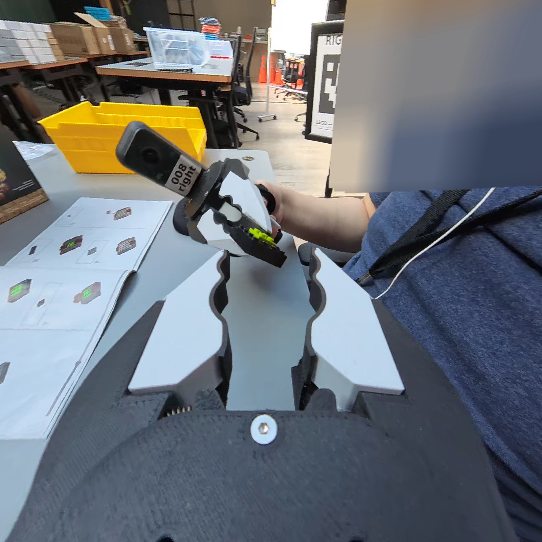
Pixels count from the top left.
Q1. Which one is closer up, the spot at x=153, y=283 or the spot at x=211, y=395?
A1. the spot at x=211, y=395

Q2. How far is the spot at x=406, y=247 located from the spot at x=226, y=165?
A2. 7.9 inches

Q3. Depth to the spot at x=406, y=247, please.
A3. 8.7 inches

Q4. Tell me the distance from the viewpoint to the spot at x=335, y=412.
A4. 2.1 inches

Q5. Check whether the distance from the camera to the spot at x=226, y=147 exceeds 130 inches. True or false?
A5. false

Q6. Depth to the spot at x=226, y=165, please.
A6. 9.5 inches

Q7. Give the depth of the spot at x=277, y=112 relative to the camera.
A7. 178.0 inches

